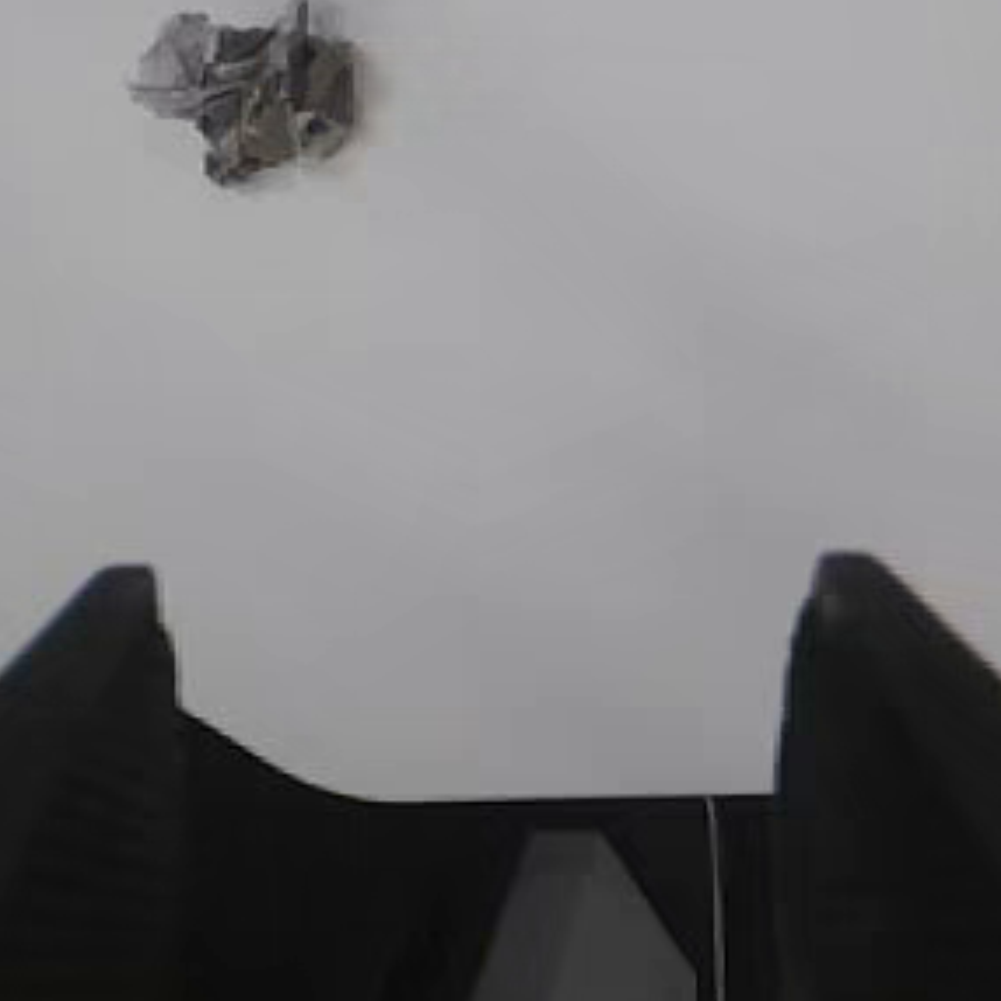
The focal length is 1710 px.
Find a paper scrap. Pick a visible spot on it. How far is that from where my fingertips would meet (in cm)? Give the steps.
Where the fingertips would meet: at (472, 610), depth ≈ 12.1 cm
Paper scrap: at (250, 92), depth ≈ 32.8 cm
Ahead = object depth − fingertip depth = 32.8 − 12.1 = 20.7 cm
Right of the fingertips ≈ -4.4 cm
Down from the fingertips ≈ -5.5 cm
Total distance = √(ahead² + right² + down²) = √(20.7² + (-4.4)² + (-5.5)²) = 21.9 cm
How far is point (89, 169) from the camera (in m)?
0.354
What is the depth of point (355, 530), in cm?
34.0
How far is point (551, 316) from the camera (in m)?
0.336
